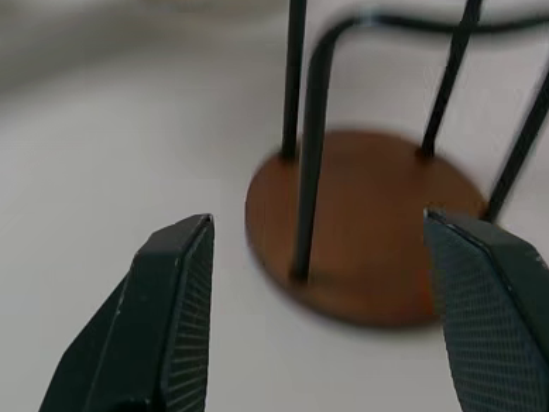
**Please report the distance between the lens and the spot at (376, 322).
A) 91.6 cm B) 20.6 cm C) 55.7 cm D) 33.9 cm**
B) 20.6 cm

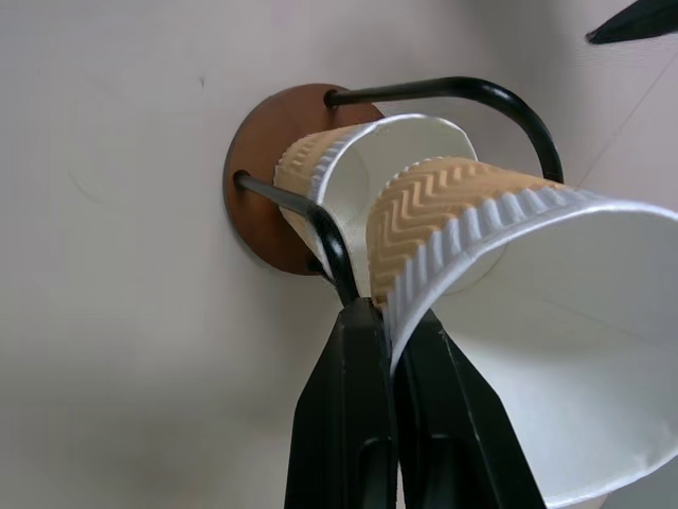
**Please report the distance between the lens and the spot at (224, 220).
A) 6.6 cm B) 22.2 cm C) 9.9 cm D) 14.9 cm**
B) 22.2 cm

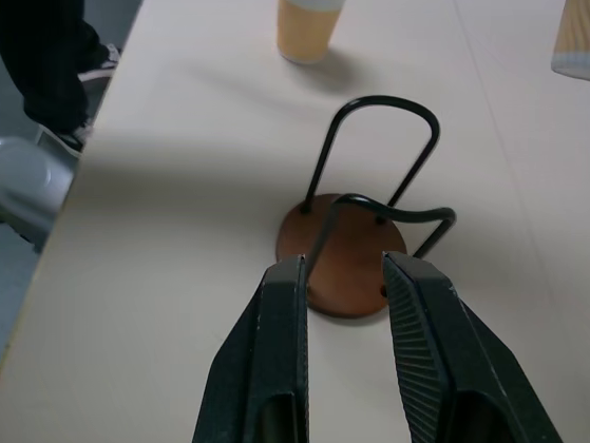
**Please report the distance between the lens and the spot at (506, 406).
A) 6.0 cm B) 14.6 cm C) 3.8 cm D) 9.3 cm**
A) 6.0 cm

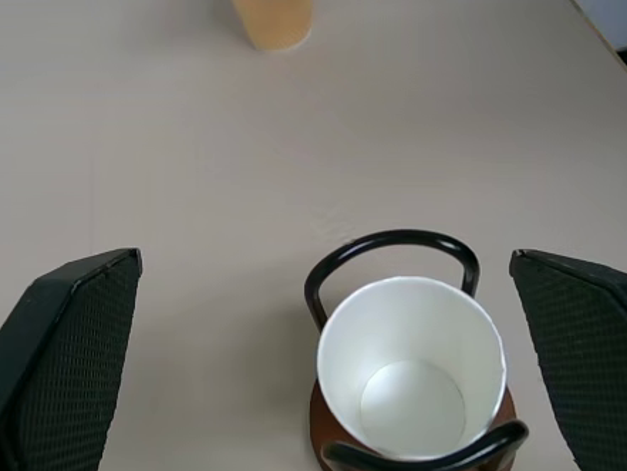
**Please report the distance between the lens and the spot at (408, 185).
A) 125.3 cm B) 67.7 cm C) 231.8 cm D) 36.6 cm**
D) 36.6 cm

